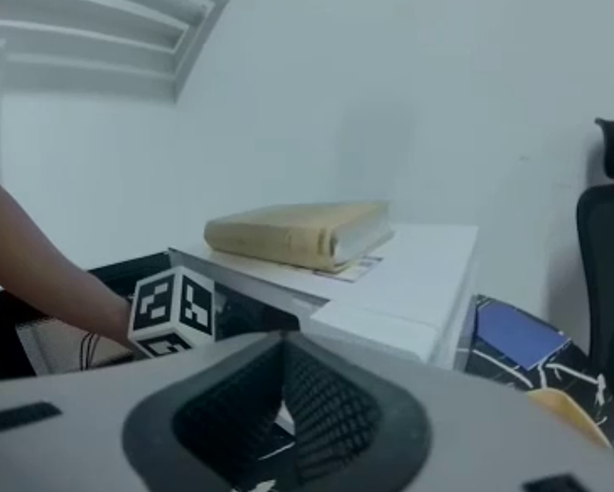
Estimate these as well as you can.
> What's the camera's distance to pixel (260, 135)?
About 97.2 cm.
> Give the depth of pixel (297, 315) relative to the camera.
23.8 cm, roughly.
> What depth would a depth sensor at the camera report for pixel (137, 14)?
I'd say 79.9 cm.
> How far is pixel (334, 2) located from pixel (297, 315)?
Looks like 101.3 cm.
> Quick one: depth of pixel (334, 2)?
65.2 cm or so.
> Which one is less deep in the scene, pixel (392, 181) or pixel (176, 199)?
pixel (392, 181)
